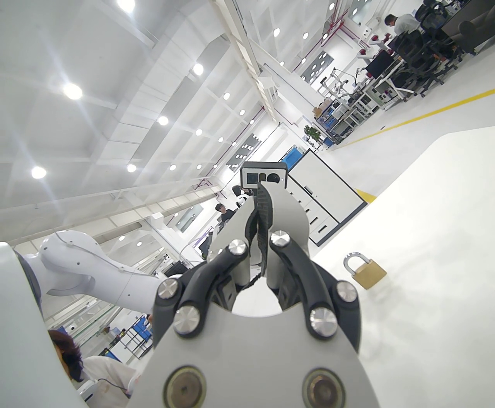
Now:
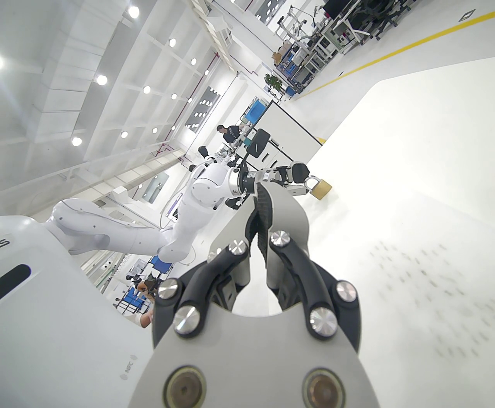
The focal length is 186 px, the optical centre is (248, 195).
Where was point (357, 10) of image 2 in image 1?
[400, 70]
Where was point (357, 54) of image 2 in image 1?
[399, 110]
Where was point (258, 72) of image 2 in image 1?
[298, 123]
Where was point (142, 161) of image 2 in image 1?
[182, 192]
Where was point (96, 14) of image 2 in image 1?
[165, 68]
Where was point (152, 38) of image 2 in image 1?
[210, 91]
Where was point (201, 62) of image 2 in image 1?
[249, 112]
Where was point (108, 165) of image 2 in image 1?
[152, 192]
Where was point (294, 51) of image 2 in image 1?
[335, 107]
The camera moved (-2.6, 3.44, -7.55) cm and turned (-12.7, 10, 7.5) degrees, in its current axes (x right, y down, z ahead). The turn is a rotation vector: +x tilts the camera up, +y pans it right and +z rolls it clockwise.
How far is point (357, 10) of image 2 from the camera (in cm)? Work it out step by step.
Match in image 1: (400, 70)
Lens distortion: too large to triangulate
Depth ≈ 305.1 cm
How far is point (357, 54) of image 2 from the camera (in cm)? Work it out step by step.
Match in image 1: (399, 110)
Lens distortion: too large to triangulate
Depth ≈ 345.9 cm
